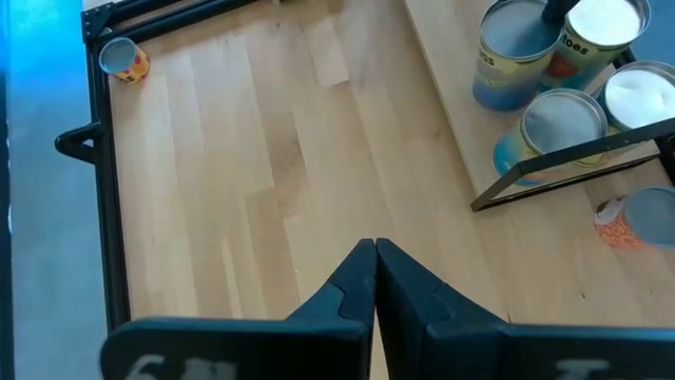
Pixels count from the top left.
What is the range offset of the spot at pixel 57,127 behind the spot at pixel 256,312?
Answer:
around 46 inches
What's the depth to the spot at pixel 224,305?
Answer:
around 18 inches
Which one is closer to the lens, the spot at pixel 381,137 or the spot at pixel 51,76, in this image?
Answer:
the spot at pixel 381,137
